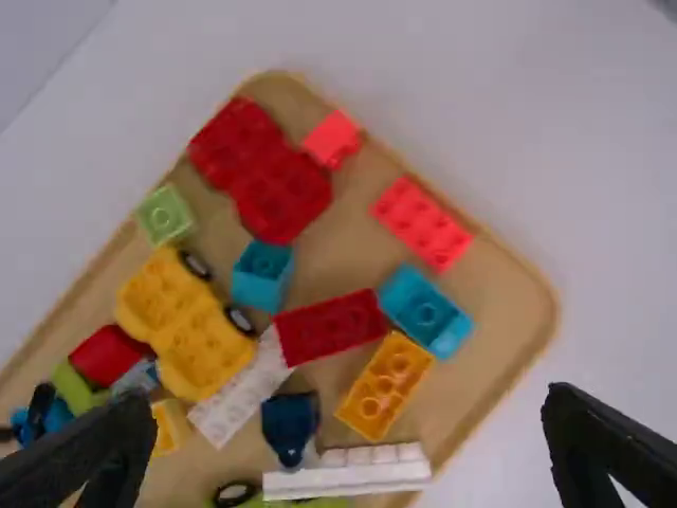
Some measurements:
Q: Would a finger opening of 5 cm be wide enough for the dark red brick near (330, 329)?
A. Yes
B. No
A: A
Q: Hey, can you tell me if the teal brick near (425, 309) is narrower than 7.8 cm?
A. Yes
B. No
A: A
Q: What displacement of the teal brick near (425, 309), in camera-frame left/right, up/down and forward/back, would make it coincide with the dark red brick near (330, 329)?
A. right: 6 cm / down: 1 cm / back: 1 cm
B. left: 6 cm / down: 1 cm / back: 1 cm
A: B
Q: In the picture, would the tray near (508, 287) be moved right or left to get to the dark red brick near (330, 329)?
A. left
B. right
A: A
